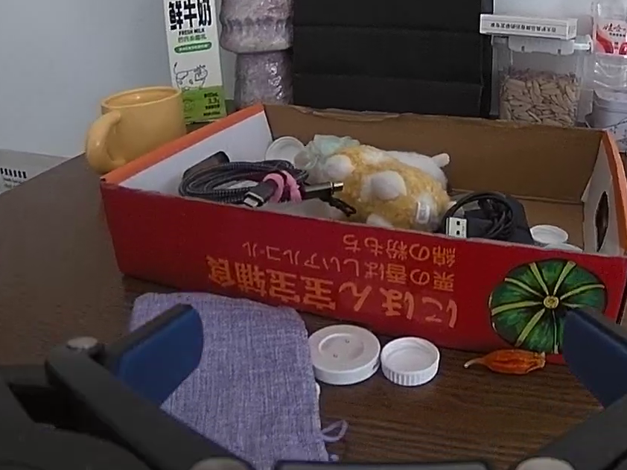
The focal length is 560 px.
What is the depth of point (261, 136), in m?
0.523
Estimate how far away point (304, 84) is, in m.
0.738
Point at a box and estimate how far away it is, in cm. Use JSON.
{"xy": [443, 288], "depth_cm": 27.7}
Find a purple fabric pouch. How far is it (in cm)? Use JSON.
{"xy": [249, 396], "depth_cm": 23.9}
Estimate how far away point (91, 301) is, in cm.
32.9
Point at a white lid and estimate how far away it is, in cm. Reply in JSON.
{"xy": [344, 352], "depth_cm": 27.8}
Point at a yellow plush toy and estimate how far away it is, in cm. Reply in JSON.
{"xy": [389, 188], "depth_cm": 35.2}
